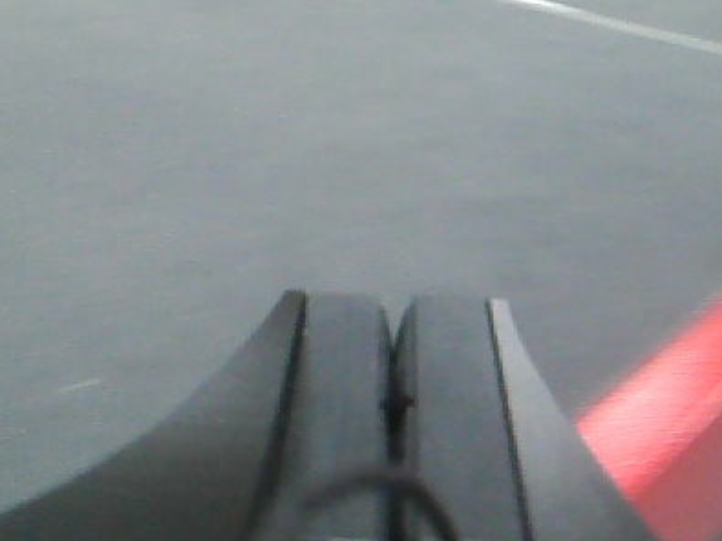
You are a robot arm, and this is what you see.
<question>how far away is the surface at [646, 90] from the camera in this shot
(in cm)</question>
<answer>About 64.0cm from the camera.</answer>
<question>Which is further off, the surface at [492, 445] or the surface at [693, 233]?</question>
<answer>The surface at [693, 233] lies farther out.</answer>
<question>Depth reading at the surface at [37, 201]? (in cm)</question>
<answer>Around 45.2cm.</answer>
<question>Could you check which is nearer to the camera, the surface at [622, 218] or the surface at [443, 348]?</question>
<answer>I'd say the surface at [443, 348].</answer>
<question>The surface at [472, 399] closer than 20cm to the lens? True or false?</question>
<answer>true</answer>
